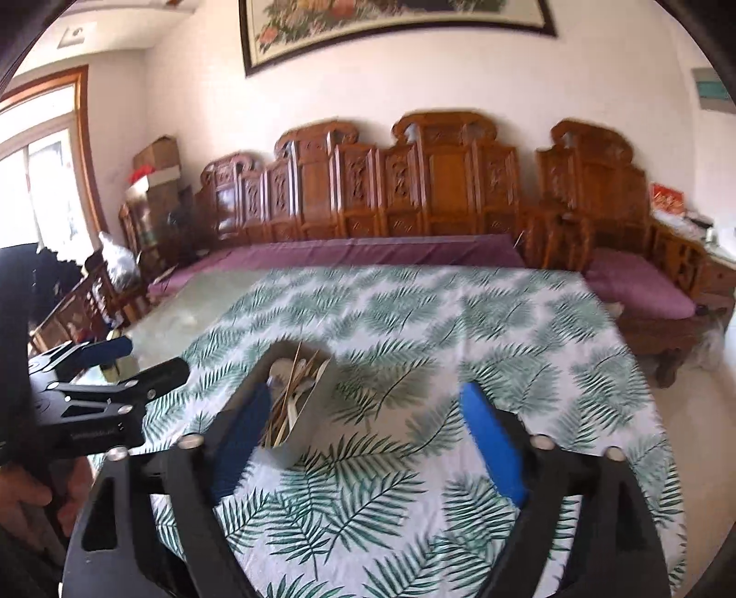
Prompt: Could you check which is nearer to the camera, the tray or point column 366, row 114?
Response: The tray, I think.

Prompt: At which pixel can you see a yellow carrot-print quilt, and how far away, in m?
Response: I can't see the yellow carrot-print quilt here.

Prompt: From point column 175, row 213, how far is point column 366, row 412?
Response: That's roughly 1.9 m.

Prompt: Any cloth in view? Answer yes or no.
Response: Yes

